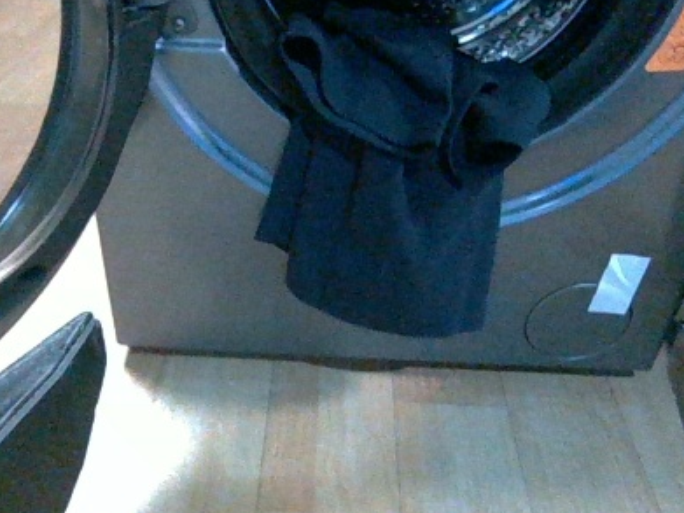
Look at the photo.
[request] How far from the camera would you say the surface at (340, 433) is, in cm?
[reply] 74.7 centimeters
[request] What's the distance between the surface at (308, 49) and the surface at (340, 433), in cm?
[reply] 39.9 centimeters
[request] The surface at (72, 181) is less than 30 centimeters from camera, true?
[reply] Nope
